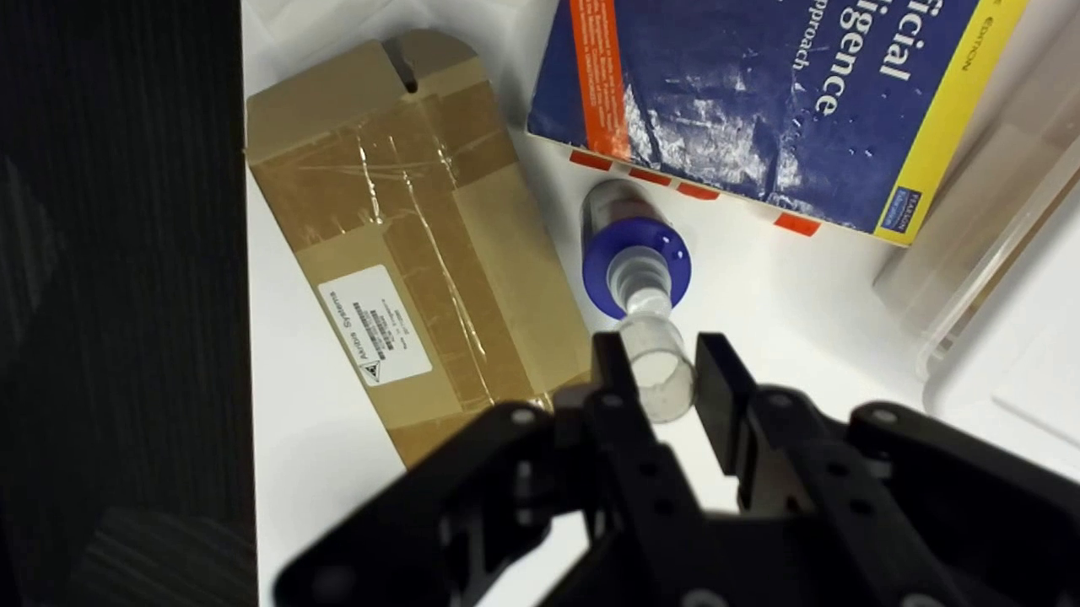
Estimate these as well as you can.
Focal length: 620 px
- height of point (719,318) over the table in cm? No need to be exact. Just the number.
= 0
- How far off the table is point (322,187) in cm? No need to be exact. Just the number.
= 6
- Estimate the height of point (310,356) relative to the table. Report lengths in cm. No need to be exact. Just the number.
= 0
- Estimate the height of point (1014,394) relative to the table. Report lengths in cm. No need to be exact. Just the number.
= 13
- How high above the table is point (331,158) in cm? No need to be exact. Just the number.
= 6
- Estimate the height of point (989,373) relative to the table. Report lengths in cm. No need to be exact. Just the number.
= 13
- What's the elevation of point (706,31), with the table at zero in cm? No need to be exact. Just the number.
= 3
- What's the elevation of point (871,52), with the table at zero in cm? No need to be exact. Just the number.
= 3
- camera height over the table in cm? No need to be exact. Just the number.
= 41
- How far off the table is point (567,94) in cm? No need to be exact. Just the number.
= 3
